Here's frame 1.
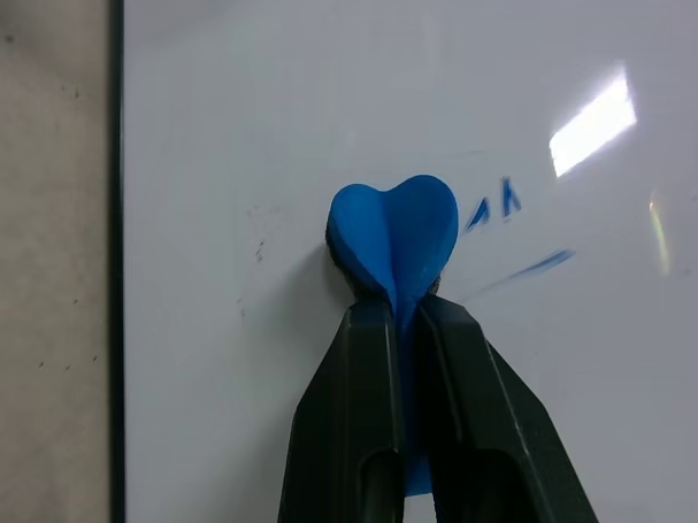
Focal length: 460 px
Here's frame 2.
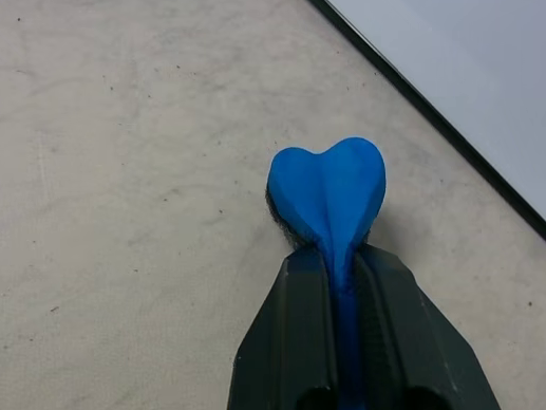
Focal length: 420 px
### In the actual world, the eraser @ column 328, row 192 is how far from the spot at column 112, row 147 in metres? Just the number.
0.072

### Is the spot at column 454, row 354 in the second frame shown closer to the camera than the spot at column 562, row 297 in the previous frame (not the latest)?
yes

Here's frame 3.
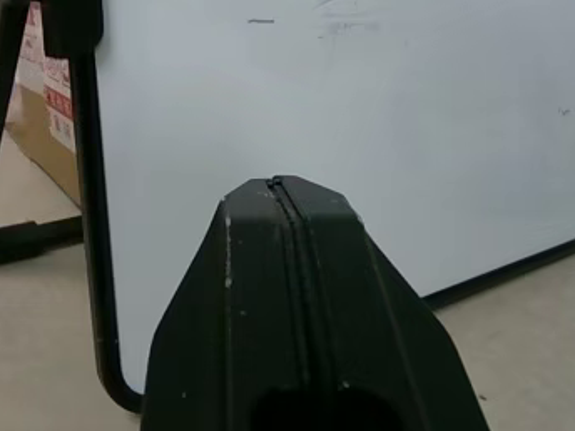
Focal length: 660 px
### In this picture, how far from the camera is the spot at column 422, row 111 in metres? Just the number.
0.180

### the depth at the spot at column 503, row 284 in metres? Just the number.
0.221

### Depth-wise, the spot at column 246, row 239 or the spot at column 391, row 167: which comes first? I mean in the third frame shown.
spot at column 246, row 239

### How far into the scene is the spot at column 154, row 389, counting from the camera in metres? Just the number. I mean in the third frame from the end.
0.111

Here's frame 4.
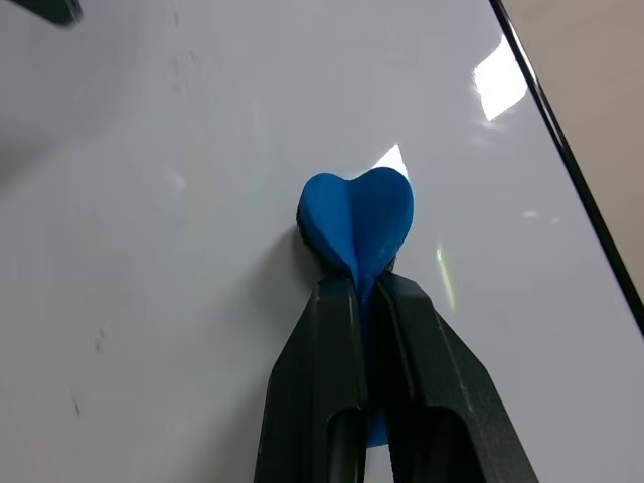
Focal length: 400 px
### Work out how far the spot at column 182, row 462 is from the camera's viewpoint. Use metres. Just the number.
0.091

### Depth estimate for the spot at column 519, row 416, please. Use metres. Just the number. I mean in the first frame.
0.063

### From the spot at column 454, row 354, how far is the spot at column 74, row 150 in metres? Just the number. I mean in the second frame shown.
0.119

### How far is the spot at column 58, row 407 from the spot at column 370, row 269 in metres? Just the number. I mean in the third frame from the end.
0.076

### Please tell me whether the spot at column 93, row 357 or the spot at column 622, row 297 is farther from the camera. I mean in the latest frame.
spot at column 622, row 297

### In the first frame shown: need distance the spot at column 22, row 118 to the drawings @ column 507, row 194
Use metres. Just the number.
0.136

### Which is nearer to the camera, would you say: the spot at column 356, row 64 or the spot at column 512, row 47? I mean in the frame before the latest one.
spot at column 356, row 64

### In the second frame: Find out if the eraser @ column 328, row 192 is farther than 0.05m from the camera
yes

